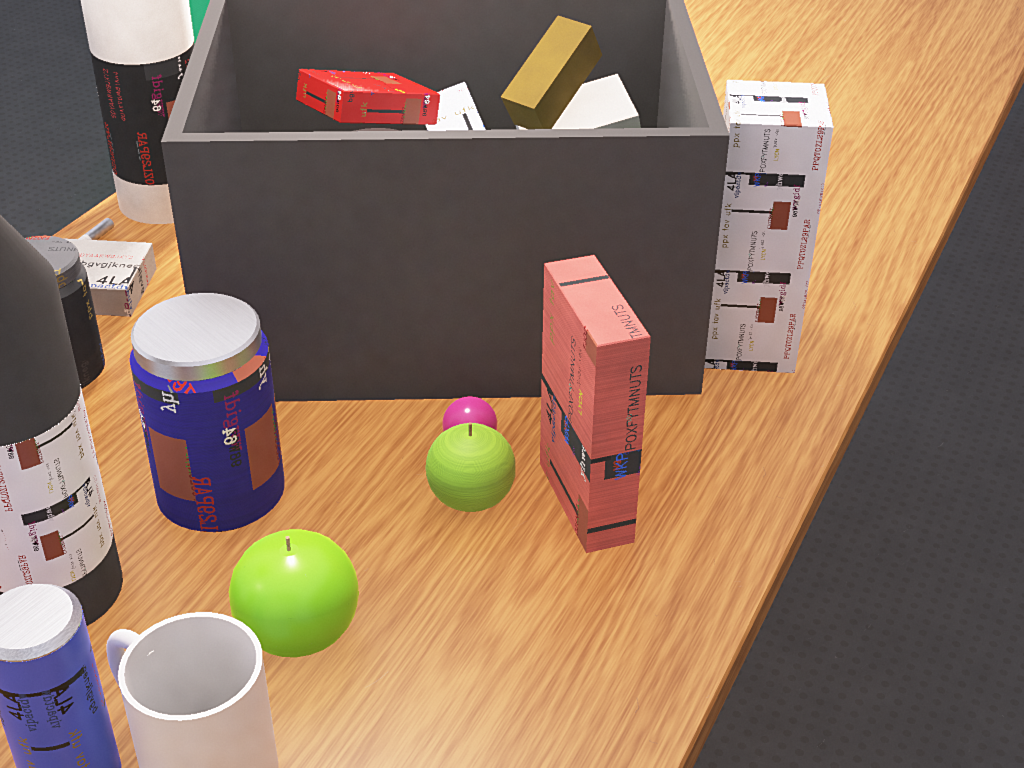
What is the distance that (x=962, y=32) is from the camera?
1636 millimetres

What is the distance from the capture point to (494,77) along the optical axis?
1.189 m

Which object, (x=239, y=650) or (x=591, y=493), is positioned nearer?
(x=239, y=650)

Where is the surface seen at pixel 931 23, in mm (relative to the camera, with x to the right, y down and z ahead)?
(491, -422, 1656)

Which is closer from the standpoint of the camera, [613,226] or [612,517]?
[612,517]

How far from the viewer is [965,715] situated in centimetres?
169.7

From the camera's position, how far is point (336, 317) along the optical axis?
40.59 inches

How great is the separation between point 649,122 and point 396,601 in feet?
1.692

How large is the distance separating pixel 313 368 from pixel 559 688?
0.334 m

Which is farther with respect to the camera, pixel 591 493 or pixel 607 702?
pixel 591 493

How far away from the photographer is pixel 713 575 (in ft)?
3.052

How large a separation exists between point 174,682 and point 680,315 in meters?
0.454

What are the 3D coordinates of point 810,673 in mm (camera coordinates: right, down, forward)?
(368, 357, 1748)

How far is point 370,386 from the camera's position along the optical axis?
1.070m

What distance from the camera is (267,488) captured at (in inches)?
37.66

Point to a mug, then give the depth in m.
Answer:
(191,683), 0.803 m

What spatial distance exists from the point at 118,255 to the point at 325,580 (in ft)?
1.548

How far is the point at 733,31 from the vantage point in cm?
163.5

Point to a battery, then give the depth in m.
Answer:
[99,230], 1.257 m
